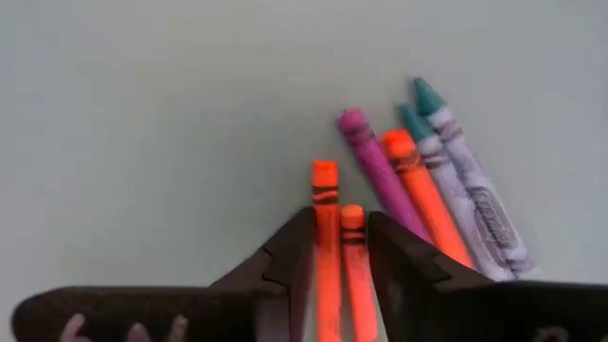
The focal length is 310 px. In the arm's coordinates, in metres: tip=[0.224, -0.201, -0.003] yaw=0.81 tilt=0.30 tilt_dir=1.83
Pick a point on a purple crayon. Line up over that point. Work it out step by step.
Purple crayon: at (372, 161)
Where the gripper would land: (338, 224)
Error right in the image ~ 0.009 m
Error up in the image ~ 0.022 m
Image right, in the arm's axes = (cos(yaw), sin(yaw)) = (cos(0.81), sin(0.81)) = (0.689, 0.724)
Image up, in the arm's axes = (-sin(yaw), cos(yaw)) = (-0.724, 0.689)
Move = error right * image right + error up * image up = 0.009 * (0.689, 0.724) + 0.022 * (-0.724, 0.689) = (-0.010, 0.022) m
Target = tip + move = (0.224, -0.201) + (-0.010, 0.022) = (0.214, -0.179) m
Length of the move = sqrt((-0.010)**2 + 0.022**2) = 0.024 m
Lined up before moving (within 0.02 m)? 0.024 >= 0.02, so no
